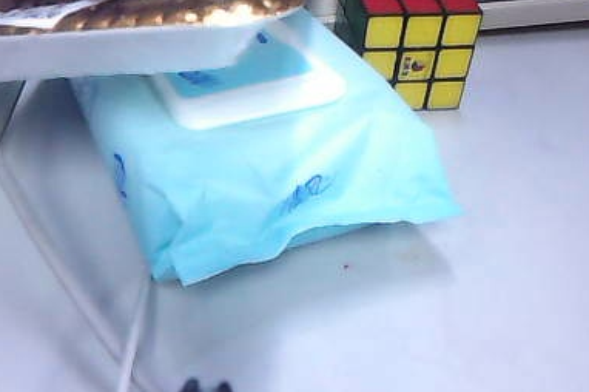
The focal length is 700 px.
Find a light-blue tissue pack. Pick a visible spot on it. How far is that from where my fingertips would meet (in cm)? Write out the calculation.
Where the fingertips would meet: at (206, 387), depth ≈ 9.5 cm
Light-blue tissue pack: at (222, 198), depth ≈ 24.1 cm
Forward = object depth - fingertip depth = 24.1 - 9.5 = 14.6 cm
Right of the fingertips ≈ -0.9 cm
Down from the fingertips ≈ -0.6 cm
Total distance = √(forward² + right² + down²) = √(14.6² + (-0.9)² + (-0.6)²) = 14.6 cm
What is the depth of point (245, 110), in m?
0.271
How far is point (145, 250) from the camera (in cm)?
24.2
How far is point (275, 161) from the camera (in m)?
0.253
